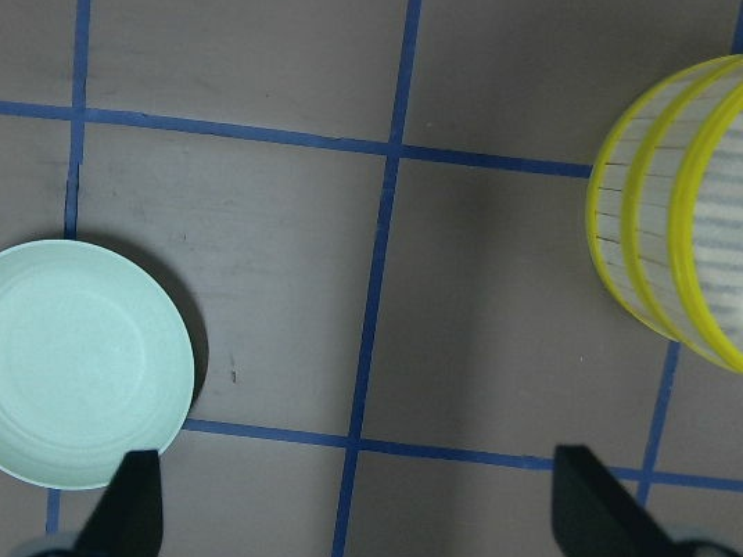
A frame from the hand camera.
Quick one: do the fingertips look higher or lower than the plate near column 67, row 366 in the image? Lower.
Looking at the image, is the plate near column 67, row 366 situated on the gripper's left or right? Left.
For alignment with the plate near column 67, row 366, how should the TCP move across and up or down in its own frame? 20.0 centimetres left, 8.5 centimetres down.
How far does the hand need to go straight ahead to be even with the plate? ~34.3 centimetres.
